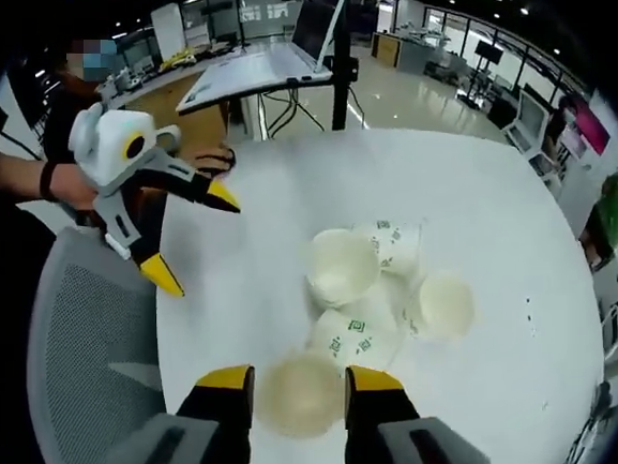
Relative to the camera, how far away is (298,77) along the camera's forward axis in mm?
302

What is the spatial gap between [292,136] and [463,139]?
509mm

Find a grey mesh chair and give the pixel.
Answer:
[87, 349]

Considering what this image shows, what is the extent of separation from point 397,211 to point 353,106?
2197 mm

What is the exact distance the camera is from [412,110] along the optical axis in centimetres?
213.8

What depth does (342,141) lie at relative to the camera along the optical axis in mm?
451

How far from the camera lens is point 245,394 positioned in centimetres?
7.0

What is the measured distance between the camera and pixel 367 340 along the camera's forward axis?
0.18 metres

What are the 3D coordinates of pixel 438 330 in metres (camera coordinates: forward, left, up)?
(0.171, -0.124, -0.089)

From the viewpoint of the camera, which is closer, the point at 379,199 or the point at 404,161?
the point at 379,199

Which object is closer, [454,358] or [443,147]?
[454,358]

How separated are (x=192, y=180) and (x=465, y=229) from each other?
0.43 metres

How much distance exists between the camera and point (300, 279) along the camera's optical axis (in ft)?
0.93

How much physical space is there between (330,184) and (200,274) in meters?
0.25

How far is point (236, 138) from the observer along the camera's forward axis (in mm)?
1683

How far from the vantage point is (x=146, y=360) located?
22.0cm

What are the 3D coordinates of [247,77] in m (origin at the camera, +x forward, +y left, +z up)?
(0.334, 0.108, 0.292)

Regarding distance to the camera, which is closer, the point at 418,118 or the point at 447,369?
the point at 447,369
